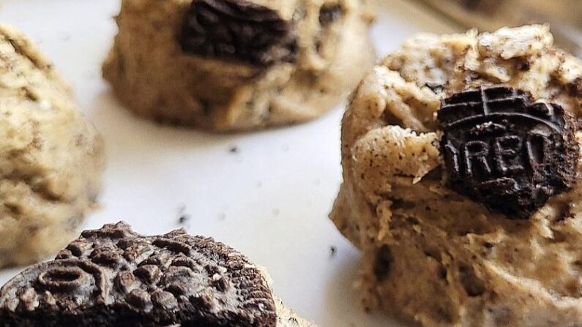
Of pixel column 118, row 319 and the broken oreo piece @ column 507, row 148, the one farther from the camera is the broken oreo piece @ column 507, row 148.
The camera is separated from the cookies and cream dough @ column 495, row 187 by 20.6 cm.
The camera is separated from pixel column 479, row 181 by 20.6 cm.
